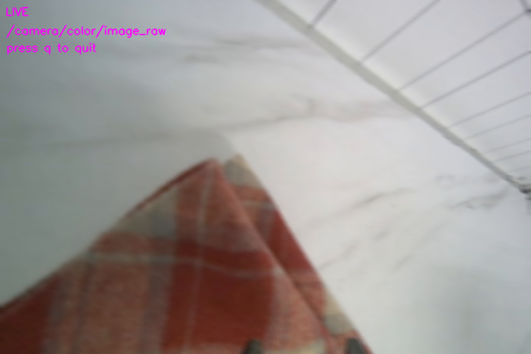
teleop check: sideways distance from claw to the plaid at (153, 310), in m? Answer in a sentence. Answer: The left/right gap between the gripper fingers and the plaid at (153, 310) measures 0.07 m left.
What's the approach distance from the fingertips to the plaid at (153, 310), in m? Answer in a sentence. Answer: Along the gripper's pointing direction, the plaid at (153, 310) lies ahead of the fingertips by 0.03 m.
